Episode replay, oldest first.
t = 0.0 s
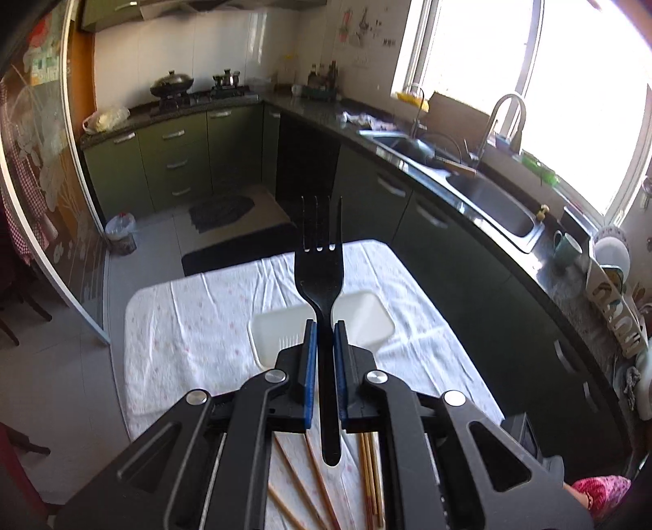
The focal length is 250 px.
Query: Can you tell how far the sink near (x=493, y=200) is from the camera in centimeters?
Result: approx. 86.3 cm
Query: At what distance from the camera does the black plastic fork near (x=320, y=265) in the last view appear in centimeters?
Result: approx. 13.0 cm
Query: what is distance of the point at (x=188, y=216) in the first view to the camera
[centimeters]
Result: approx. 168.3 cm
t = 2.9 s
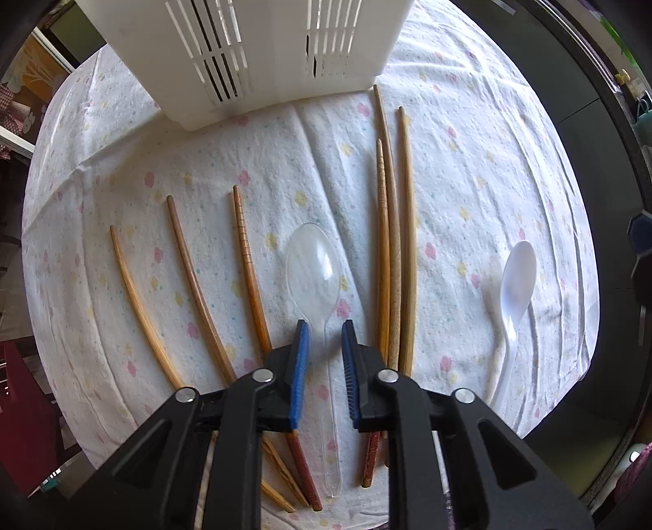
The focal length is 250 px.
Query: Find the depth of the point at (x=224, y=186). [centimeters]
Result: approx. 13.0 cm
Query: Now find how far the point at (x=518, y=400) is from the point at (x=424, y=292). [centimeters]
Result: approx. 14.3 cm
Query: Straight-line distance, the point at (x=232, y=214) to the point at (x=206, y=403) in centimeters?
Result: approx. 9.7 cm
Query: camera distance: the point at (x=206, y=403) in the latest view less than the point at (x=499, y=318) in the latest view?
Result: yes
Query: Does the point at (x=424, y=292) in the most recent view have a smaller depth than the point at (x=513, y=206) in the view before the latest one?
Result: yes
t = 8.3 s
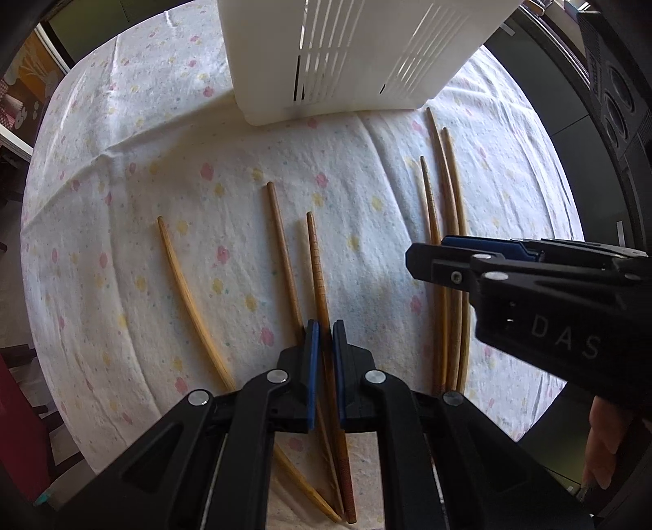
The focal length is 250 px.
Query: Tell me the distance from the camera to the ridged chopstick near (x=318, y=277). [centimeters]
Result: approx. 13.1 cm
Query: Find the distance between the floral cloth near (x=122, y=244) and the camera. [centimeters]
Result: approx. 11.5 cm
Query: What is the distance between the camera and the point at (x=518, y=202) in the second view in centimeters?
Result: approx. 14.5 cm
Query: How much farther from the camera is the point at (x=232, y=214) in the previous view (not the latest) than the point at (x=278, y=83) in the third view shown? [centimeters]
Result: 3.0 cm
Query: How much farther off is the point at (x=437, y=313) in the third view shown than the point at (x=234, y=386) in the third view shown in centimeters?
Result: approx. 2.3 cm
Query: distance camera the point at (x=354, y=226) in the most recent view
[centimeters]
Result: approx. 13.8 cm
